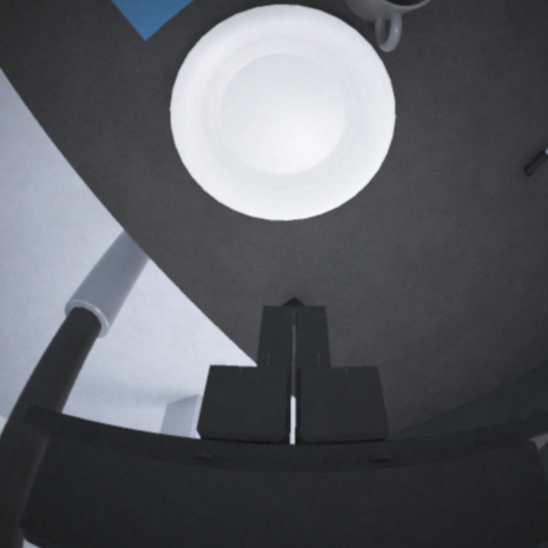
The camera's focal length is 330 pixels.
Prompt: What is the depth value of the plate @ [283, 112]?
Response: 33.3 cm

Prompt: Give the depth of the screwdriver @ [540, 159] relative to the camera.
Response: 32.5 cm

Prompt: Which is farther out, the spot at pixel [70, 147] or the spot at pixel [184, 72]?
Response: The spot at pixel [70, 147]

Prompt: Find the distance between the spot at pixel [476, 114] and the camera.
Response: 31.8 cm

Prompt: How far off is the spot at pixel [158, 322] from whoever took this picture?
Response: 173.2 cm

